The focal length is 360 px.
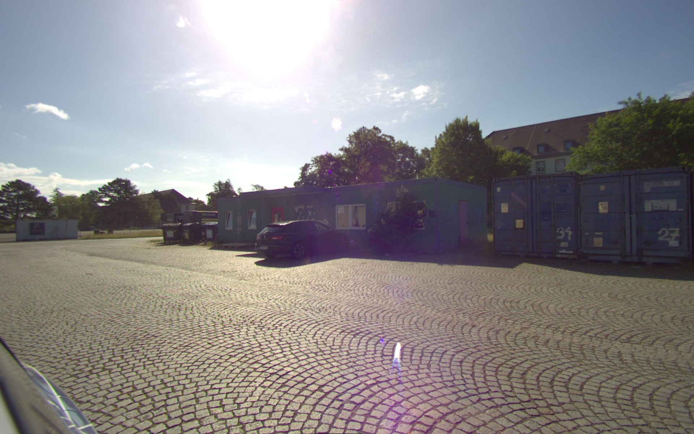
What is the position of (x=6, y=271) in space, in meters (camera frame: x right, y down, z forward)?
(-12.19, 1.98, 13.11)

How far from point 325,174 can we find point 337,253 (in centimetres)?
3064

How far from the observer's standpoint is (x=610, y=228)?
10370mm

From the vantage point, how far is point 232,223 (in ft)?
75.9

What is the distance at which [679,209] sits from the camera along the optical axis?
9409 millimetres

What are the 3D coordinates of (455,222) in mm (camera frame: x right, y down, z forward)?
(4915, 270, 15546)

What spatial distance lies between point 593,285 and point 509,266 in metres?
3.34

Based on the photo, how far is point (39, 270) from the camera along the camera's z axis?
43.2 ft

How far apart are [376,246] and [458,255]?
11.1 ft

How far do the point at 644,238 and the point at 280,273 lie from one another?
10.3m

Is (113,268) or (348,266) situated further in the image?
(113,268)

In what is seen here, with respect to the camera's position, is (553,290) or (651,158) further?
(651,158)

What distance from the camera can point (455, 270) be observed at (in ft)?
34.2

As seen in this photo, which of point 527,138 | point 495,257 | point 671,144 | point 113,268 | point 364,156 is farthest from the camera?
point 527,138

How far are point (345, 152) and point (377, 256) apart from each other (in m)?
33.0

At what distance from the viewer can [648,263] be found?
9813 mm

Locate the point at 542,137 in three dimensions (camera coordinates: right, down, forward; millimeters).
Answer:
(37662, -14323, 67702)

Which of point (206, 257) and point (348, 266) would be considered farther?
point (206, 257)

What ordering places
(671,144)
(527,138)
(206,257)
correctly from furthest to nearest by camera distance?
(527,138)
(671,144)
(206,257)

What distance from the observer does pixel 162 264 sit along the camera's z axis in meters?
15.2

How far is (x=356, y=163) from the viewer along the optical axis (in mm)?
45258

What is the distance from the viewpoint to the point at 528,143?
68087mm

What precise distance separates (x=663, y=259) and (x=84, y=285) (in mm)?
15242
